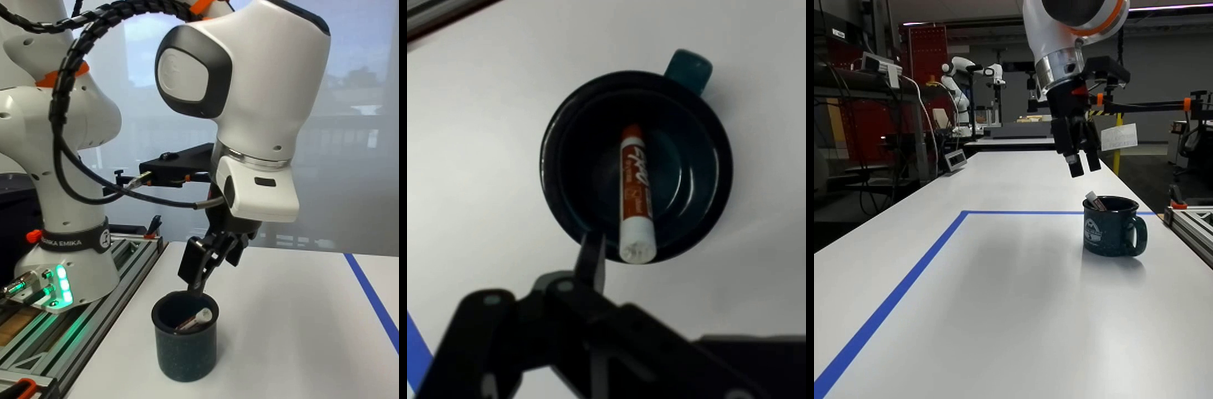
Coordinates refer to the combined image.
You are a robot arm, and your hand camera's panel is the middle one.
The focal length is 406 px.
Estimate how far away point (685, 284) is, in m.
0.312
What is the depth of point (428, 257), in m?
0.297
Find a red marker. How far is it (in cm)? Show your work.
Location: (635, 182)
Edge pixels: (620, 195), (649, 193)
Size in pixels = √((649 − 620)² + (195 − 193)²) = 29 px
Actual size ≈ 1.5 cm
Distance = focal length × actual size ÷ size in pixels = 406 × 1.5 ÷ 29 = 21.0 cm
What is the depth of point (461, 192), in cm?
29.7
